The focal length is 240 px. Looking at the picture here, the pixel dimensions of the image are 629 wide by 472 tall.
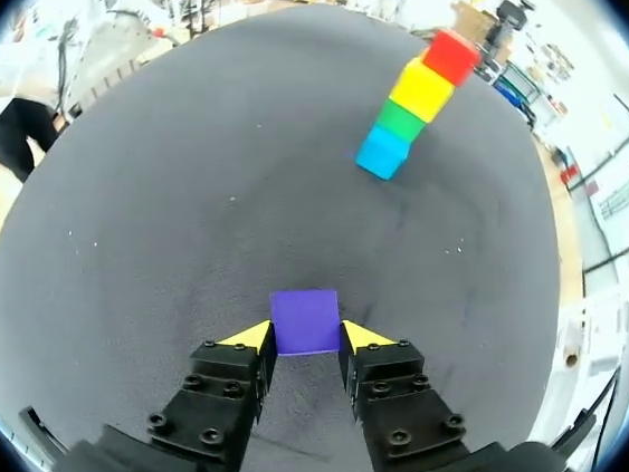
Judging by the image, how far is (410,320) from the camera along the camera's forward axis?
0.448 ft

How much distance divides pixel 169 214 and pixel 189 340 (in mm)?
81

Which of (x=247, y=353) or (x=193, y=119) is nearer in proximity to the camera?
(x=247, y=353)

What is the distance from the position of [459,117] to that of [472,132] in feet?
0.09

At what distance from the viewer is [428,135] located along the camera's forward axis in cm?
21.5

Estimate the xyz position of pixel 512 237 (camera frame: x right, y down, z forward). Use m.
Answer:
(0.211, 0.000, 0.187)

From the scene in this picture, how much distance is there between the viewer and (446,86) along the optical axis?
10.7cm

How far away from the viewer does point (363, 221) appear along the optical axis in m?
0.16

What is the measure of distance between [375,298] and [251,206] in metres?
0.10

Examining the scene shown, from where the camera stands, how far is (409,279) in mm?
148

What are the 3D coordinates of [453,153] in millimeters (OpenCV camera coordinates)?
(150, -90, 214)

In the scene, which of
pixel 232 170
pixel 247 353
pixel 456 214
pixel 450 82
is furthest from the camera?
pixel 456 214

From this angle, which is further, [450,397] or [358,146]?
[358,146]

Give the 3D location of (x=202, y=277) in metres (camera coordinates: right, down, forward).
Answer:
(-0.065, 0.024, 0.125)

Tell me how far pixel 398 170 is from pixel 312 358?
0.16 metres

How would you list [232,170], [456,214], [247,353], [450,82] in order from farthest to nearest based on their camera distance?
[456,214] > [232,170] > [450,82] > [247,353]

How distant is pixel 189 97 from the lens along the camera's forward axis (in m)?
0.18

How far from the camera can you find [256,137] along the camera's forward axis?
6.69 inches

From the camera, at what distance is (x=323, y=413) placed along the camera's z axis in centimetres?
10.6

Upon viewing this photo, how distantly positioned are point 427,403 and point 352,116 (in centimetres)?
22.1

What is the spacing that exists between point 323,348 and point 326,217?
0.286 ft

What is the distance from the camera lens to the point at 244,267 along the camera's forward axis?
0.433 feet
